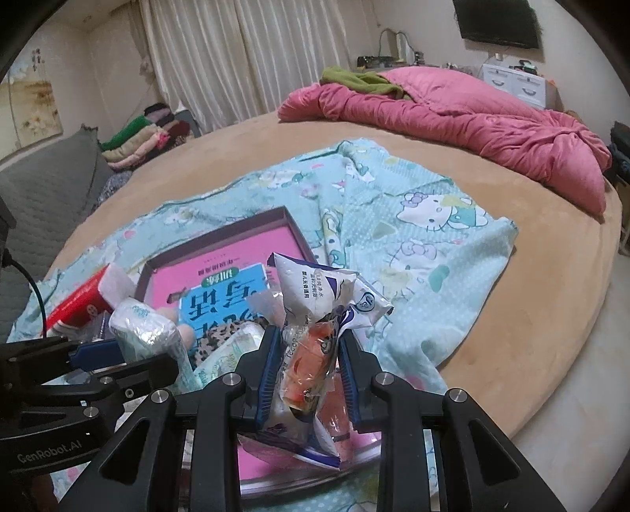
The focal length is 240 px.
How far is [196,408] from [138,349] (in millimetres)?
70

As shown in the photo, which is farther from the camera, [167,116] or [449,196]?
[167,116]

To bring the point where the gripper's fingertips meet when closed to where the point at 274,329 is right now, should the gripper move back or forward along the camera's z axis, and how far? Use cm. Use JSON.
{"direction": "back", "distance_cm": 2.0}

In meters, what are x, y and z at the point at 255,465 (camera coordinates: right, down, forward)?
(-0.040, 0.142, 0.131)

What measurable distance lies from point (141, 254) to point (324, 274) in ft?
1.464

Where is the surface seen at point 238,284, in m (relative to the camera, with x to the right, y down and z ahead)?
(-0.083, 0.017, 0.270)

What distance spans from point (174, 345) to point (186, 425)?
6.2cm

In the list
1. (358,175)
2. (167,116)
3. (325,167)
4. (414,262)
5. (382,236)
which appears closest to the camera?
(414,262)

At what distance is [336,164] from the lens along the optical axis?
48.1cm

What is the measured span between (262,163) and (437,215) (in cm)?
46.5

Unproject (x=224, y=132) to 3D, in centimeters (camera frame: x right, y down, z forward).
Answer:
(-53.4, -84.9, 126.1)

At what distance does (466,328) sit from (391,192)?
23.1 centimetres

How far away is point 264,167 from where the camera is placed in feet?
1.824

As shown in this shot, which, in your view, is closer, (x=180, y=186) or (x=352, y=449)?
(x=352, y=449)

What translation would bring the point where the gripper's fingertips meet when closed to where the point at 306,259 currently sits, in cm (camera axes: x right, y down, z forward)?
(-0.6, -4.8, 14.4)

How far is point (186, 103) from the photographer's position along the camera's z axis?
1.911 metres

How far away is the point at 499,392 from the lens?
0.133 m

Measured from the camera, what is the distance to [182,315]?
9.88 inches

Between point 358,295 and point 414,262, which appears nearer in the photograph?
point 358,295

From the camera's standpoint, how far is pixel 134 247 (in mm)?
436

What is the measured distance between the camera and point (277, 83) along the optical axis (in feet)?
7.080

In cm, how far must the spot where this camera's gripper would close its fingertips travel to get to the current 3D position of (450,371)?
12.2

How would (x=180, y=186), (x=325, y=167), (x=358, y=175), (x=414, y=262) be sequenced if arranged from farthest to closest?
1. (x=180, y=186)
2. (x=325, y=167)
3. (x=358, y=175)
4. (x=414, y=262)

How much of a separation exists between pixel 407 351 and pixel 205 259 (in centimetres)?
27.5

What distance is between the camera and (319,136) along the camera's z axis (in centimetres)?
68.4

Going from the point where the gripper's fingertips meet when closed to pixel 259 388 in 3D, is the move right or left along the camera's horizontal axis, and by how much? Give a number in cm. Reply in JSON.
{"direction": "left", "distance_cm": 1.9}

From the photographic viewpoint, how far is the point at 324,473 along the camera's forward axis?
0.111 meters
